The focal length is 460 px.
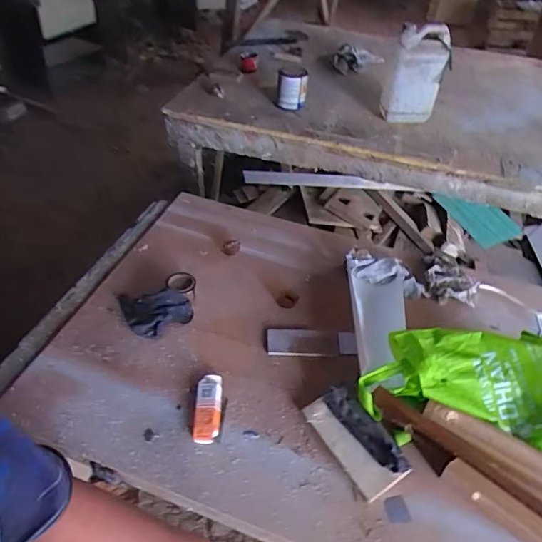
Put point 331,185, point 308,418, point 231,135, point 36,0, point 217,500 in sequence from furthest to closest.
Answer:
point 36,0 > point 331,185 > point 231,135 > point 308,418 > point 217,500

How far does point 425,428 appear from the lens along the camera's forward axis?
0.90m

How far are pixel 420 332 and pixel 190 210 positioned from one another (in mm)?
741

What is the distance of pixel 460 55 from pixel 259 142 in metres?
1.07

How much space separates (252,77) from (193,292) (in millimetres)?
1031

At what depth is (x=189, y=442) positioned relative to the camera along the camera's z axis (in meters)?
0.90

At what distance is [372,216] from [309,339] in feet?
3.95

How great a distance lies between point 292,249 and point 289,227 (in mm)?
93

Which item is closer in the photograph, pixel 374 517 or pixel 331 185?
pixel 374 517

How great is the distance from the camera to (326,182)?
6.905 feet

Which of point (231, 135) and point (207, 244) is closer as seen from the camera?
point (207, 244)

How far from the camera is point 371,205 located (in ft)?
7.01

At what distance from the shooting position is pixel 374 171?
1533 mm

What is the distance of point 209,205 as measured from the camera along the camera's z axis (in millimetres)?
1400

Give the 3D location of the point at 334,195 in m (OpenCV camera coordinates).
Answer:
(0.292, -0.348, 2.145)

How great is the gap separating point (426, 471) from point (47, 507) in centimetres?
69.7

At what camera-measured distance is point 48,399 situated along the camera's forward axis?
0.93 metres

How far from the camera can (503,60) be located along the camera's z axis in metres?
2.02

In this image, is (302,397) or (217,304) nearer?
(302,397)

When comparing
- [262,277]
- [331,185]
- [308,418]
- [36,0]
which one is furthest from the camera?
[36,0]

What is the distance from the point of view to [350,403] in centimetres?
93.9

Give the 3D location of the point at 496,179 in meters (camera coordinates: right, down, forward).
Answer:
(0.694, -0.283, 1.428)

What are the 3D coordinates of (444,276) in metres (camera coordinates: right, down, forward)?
(0.456, 0.014, 1.215)
